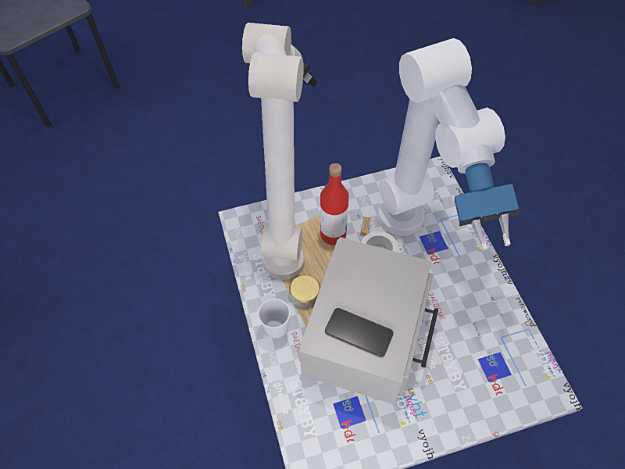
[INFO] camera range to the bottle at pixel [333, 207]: 1.51 meters
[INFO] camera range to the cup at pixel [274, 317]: 1.54 meters
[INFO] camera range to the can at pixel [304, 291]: 1.55 meters
